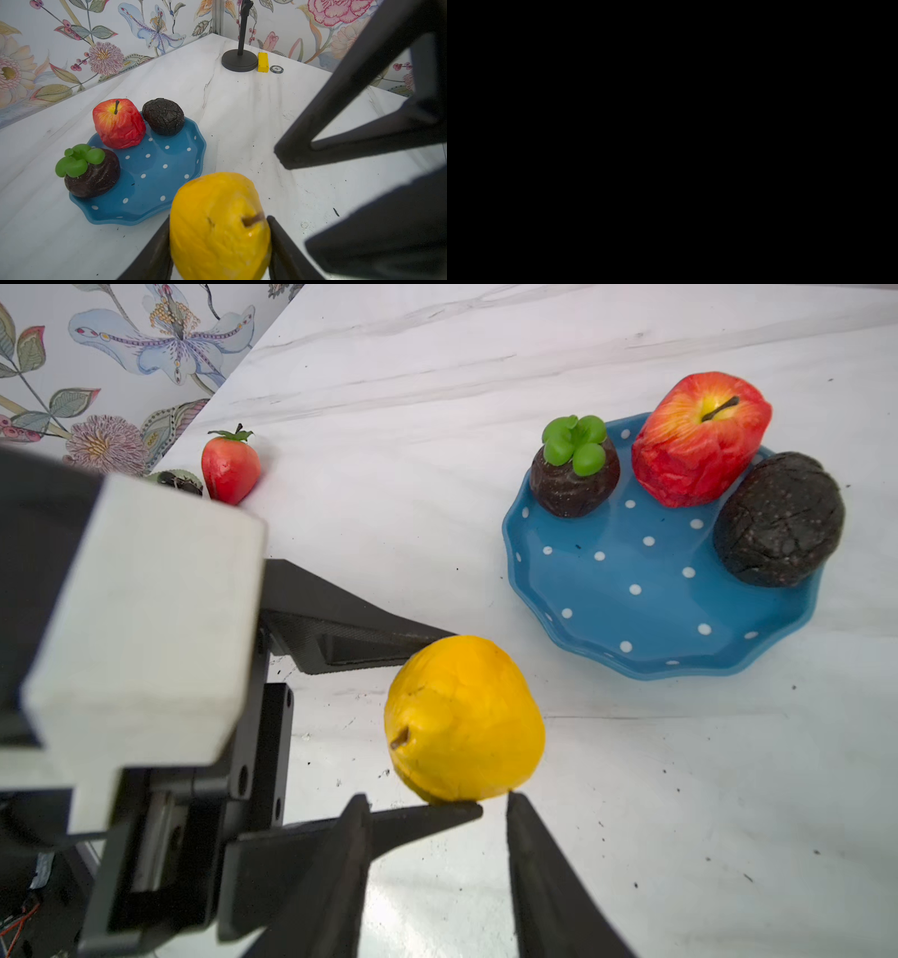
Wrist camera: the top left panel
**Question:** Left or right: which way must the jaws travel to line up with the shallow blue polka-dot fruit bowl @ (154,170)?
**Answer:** left

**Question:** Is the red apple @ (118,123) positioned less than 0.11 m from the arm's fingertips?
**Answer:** no

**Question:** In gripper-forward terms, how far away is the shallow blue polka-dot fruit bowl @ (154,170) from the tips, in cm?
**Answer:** 13.4

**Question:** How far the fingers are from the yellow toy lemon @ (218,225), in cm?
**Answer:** 3.5

